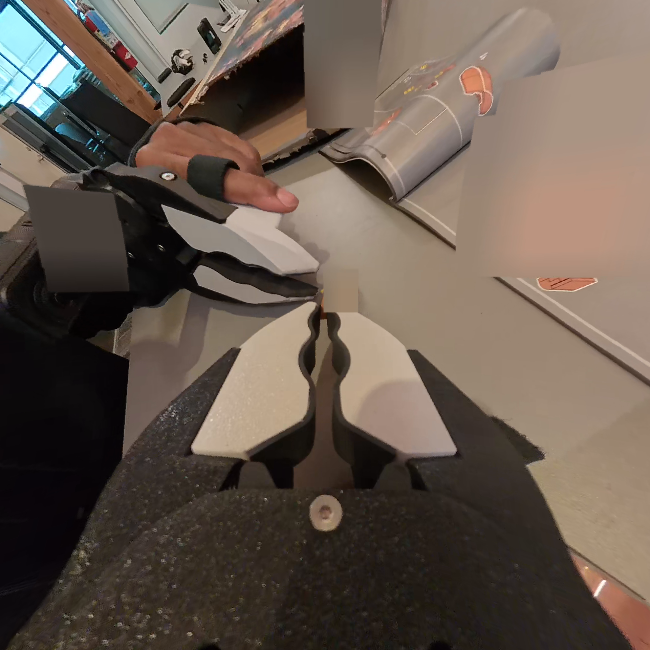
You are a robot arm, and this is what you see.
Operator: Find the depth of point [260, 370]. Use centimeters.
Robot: 8.6
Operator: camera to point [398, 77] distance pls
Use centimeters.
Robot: 29.5
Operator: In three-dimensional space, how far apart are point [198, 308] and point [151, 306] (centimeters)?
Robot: 6.4
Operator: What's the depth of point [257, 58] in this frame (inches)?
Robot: 19.0
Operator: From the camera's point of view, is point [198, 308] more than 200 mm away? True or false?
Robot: True.
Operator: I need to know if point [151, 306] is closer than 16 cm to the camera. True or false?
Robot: False.
